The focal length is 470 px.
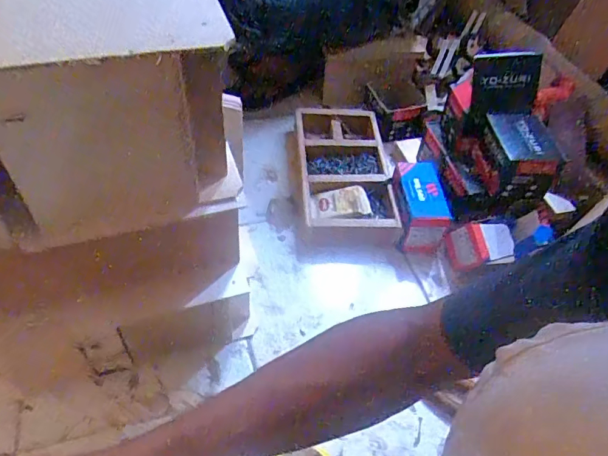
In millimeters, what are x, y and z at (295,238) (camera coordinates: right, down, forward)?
(-16, 18, 832)

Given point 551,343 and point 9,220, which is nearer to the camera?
point 551,343

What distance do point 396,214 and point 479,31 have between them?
17.51 inches

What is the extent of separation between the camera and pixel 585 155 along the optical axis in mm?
724

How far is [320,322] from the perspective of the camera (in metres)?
0.729

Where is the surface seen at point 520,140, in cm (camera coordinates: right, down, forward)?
(33.6, -13.6, 72.5)

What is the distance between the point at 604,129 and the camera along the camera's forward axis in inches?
28.31

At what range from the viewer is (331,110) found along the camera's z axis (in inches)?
38.81

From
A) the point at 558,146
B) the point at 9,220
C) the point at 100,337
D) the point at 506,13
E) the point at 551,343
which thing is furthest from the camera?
the point at 506,13

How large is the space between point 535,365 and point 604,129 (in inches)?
24.64

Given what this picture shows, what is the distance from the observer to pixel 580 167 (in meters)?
0.728

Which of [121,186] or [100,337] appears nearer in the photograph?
[121,186]

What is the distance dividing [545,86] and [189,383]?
2.452 ft

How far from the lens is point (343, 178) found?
878 millimetres

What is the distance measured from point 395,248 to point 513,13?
1.794ft

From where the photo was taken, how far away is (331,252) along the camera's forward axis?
0.811m

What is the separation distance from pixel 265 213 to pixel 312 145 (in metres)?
0.176

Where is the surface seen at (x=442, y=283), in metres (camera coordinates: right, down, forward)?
(0.237, 0.095, 0.798)

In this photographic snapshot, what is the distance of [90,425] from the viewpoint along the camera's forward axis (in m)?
0.598

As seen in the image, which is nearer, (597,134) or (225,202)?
(225,202)

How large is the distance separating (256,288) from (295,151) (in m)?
0.345

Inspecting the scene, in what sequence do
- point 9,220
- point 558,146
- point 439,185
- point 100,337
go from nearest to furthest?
point 9,220, point 100,337, point 558,146, point 439,185

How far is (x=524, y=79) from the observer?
76.9cm
